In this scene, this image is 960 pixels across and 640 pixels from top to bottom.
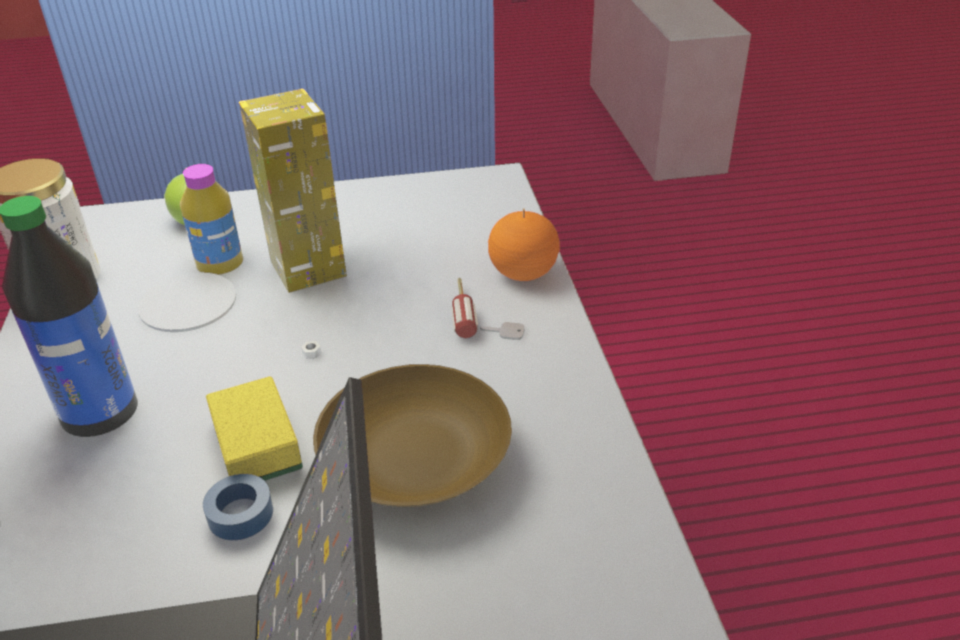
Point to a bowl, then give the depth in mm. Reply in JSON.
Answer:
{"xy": [427, 433], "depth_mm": 773}

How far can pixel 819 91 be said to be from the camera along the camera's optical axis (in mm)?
2806

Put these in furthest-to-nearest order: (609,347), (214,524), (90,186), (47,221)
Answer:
(90,186) → (609,347) → (47,221) → (214,524)

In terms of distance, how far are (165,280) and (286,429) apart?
1.043ft

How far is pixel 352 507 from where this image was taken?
18.12 inches

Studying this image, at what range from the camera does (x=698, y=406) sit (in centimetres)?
169.1

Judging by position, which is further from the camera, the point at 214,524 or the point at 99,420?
the point at 99,420

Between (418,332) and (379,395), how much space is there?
11.5 centimetres

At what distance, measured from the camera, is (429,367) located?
0.800 metres

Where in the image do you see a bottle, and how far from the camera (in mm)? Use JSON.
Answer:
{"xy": [65, 324], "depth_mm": 713}

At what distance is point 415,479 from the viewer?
0.732 m

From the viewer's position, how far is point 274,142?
2.776ft

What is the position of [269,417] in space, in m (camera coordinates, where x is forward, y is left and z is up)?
(0.750, 0.177, -0.082)

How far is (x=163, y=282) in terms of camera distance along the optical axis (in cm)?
96.2

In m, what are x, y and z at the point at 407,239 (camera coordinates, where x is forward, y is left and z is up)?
(1.027, 0.083, 0.093)

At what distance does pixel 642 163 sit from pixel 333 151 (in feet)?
4.193

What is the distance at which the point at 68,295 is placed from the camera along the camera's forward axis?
703 mm

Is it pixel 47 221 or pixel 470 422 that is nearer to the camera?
pixel 470 422

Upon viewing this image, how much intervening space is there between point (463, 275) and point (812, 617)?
2.614 ft
